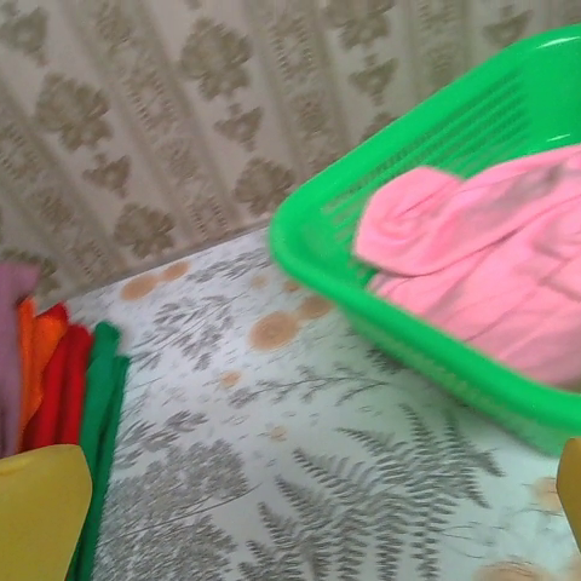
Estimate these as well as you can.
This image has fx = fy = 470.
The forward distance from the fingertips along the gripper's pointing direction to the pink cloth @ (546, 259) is 21.5 centimeters.
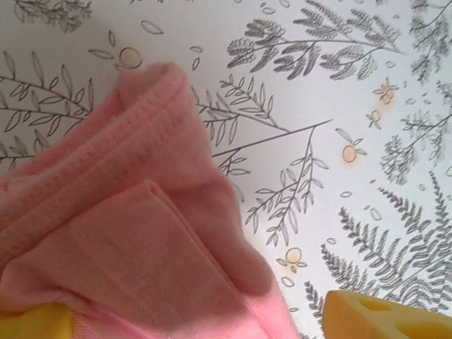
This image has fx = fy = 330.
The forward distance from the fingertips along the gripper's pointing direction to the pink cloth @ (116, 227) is 0.6 centimeters.
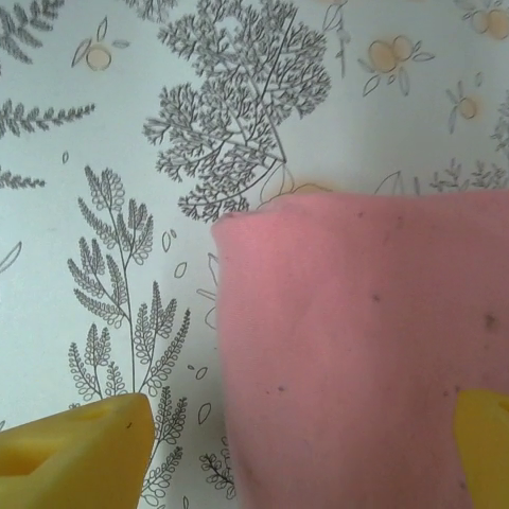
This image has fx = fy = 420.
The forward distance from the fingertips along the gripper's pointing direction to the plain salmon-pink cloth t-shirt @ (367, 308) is 4.5 centimeters.
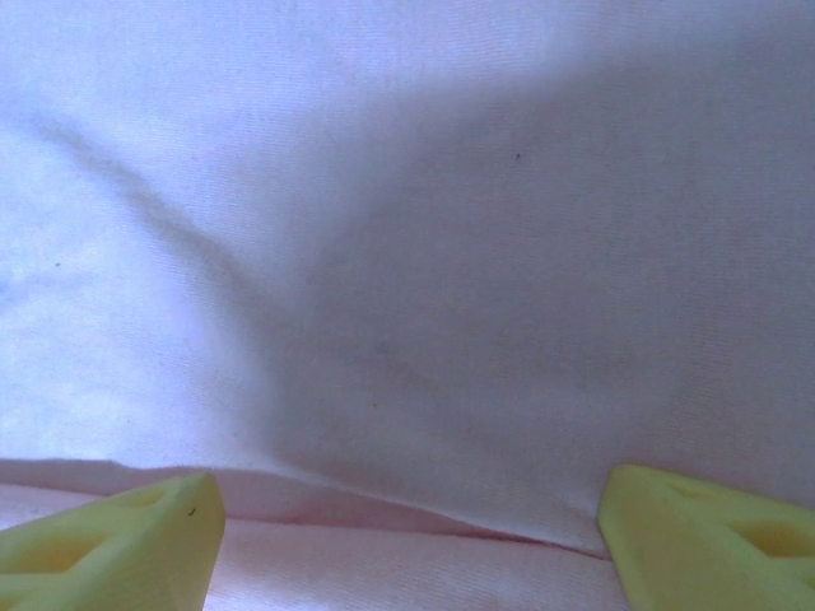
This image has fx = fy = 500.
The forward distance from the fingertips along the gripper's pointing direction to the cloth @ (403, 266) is 2.4 centimeters.
